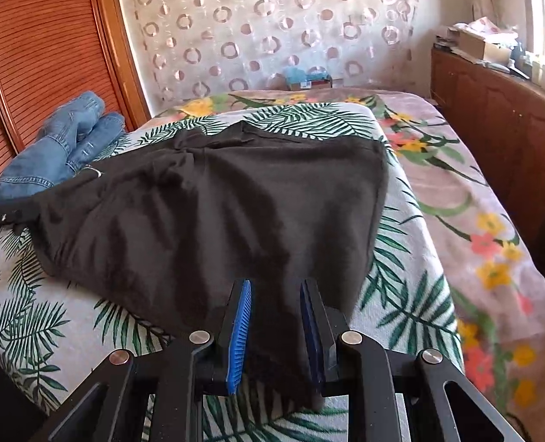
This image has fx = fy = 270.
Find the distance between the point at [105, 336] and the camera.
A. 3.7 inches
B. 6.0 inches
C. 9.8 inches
B
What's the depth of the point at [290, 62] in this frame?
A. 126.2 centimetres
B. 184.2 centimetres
B
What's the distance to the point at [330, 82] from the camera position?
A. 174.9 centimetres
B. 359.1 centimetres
A
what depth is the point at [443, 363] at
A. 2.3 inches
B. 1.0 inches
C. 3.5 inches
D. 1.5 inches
A
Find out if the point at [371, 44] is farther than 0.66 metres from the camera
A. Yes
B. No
A
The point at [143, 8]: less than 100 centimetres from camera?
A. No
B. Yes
A
